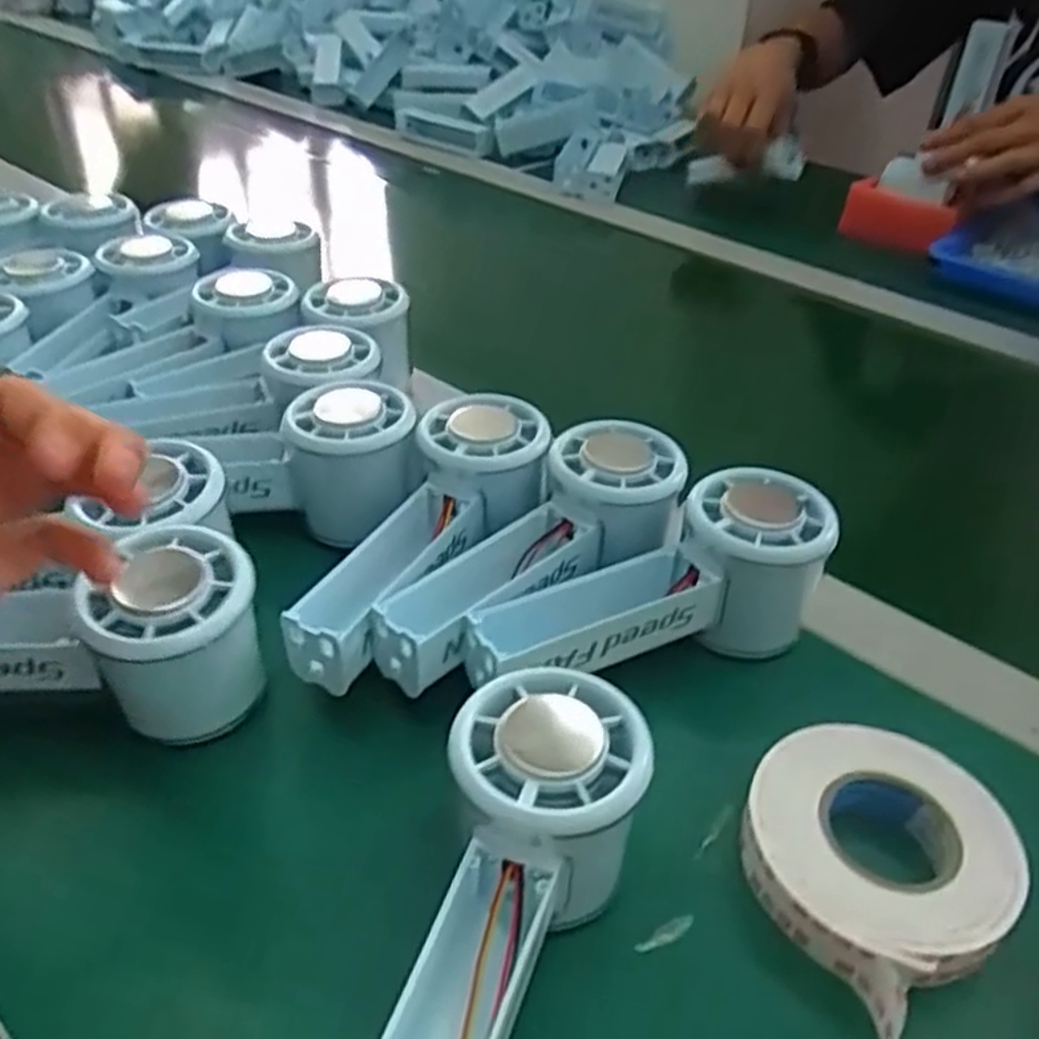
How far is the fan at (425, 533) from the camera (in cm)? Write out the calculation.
Endpoints: (286, 656), (537, 409)
Physical size ≈ 14.4 cm
Apparent size = √((537 − 286)² + (656 − 409)²) = 352 px
Focal length ≈ 900 px
Depth = focal length × physical size / apparent size = 900 × 14.4 / 352 = 36.8 cm
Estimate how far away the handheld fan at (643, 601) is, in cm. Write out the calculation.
Endpoints: (473, 613), (822, 575)
Physical size ≈ 13.4 cm
Apparent size = √((822 − 473)² + (613 − 575)²) = 351 px
Depth = focal length × physical size / apparent size = 900 × 13.4 / 351 = 34.4 cm
